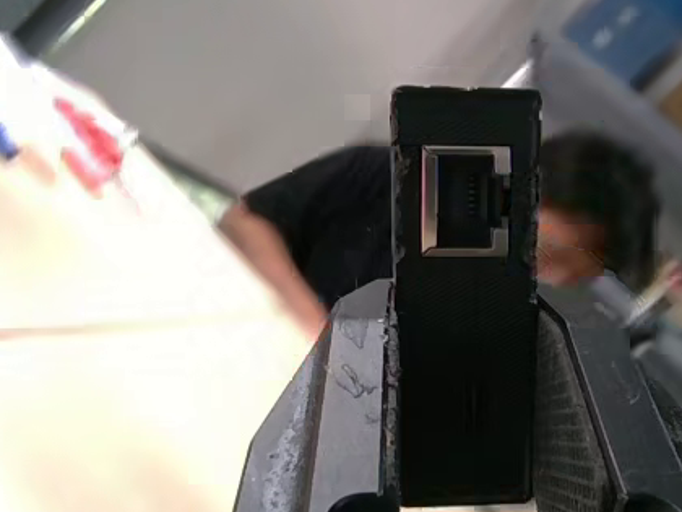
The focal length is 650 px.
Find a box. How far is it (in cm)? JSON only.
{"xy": [463, 347], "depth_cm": 8.8}
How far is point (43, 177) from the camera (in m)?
0.46
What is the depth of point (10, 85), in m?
0.48
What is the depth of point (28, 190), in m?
0.43
